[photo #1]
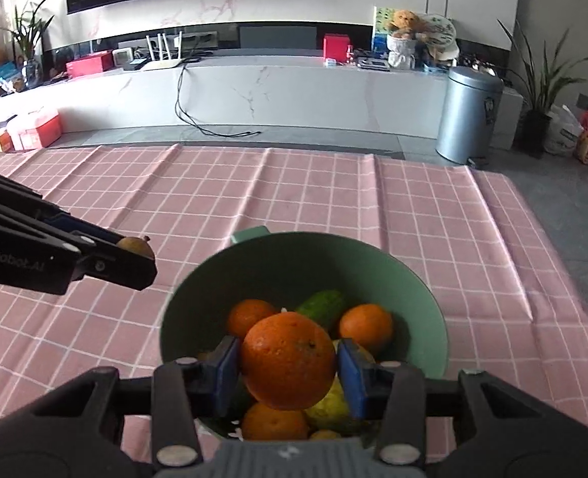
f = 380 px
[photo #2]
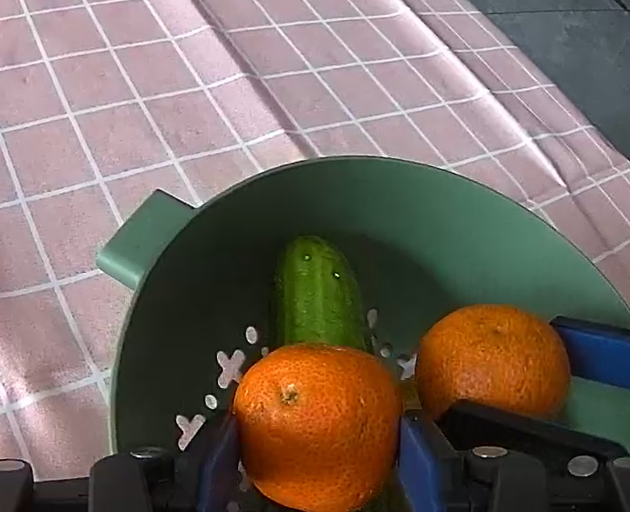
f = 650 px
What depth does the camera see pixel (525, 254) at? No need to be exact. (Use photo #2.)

About 0.25 meters.

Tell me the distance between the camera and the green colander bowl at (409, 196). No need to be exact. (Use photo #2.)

Around 0.24 meters.

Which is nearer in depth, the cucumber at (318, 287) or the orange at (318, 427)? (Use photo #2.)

The orange is the nearer one.

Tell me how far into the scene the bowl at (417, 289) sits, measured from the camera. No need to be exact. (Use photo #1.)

Estimated at 0.28 meters.

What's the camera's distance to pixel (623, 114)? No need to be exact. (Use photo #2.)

Depth: 1.41 meters.

